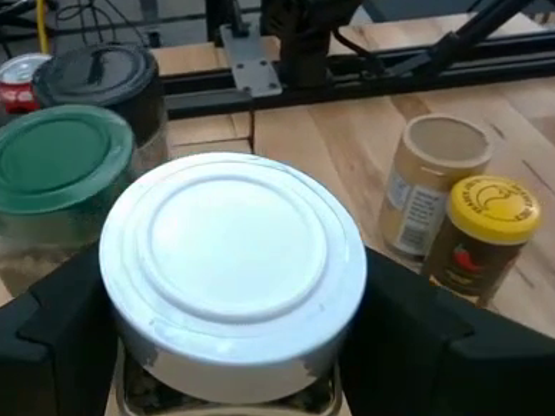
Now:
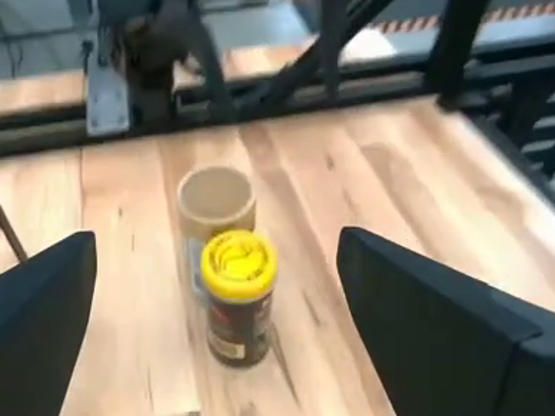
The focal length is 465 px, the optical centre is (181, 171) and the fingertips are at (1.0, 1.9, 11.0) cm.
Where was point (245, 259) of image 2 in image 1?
[506, 201]
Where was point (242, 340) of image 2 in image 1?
[477, 292]
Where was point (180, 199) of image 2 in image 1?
[410, 144]
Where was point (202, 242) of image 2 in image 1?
[430, 188]
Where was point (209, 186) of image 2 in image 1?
[438, 132]
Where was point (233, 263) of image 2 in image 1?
[495, 204]
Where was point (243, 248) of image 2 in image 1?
[500, 190]
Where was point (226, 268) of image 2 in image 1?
[488, 208]
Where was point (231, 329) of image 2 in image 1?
[470, 278]
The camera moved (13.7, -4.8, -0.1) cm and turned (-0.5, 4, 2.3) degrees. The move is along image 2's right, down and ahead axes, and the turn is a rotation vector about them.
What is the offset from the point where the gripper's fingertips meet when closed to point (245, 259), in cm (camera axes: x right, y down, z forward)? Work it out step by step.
Match in image 1: (506, 201)
Lens distortion: small
Without the rotation = (506, 201) rotated by (0.5, -4, -2.3) degrees = (461, 184)
Disparity in x = 461 − 245 = 216 px
Pixels from centre = 461 − 181 = 280 px
Depth = (focal length × move right − pixels from centre × move ahead) ÷ disparity = (465 × 13.7 − 280 × (-0.1)) ÷ 216 = (6370.5 − (-28)) ÷ 216 = 6398.5 ÷ 216 = 29.6 cm
Right of the camera = (x − centre x) × depth ÷ focal length = (245 − 181) × 29.6 ÷ 465 = 4.1 cm
Down from the camera = (y − centre y) × depth ÷ focal length = (259 − 171) × 29.6 ÷ 465 = 5.6 cm
Offset = (right, down, depth) − fingertips = (4.1, 5.6, 29.6) − (1.0, 1.9, 11.0) = (3.1, 3.7, 18.6) cm
Is that point where the fingertips would close? no
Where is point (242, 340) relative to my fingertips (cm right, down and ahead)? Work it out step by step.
Match in image 1: (477, 292)
Lens distortion: small
Without the rotation = (477, 292) rotated by (0.5, -4, -2.3) degrees = (437, 272)
Disparity in x = 437 − 242 = 195 px
Pixels from centre = 437 − 181 = 256 px
Depth = (focal length × move right − pixels from centre × move ahead) ÷ disparity = (465 × 13.7 − 256 × (-0.1)) ÷ 195 = (6370.5 − (-25.6)) ÷ 195 = 6396.1 ÷ 195 = 32.8 cm
Right of the camera = (x − centre x) × depth ÷ focal length = (242 − 181) × 32.8 ÷ 465 = 4.3 cm
Down from the camera = (y − centre y) × depth ÷ focal length = (340 − 171) × 32.8 ÷ 465 = 11.9 cm
Offset = (right, down, depth) − fingertips = (4.3, 11.9, 32.8) − (1.0, 1.9, 11.0) = (3.3, 10.0, 21.8) cm
Is that point where the fingertips would close? no
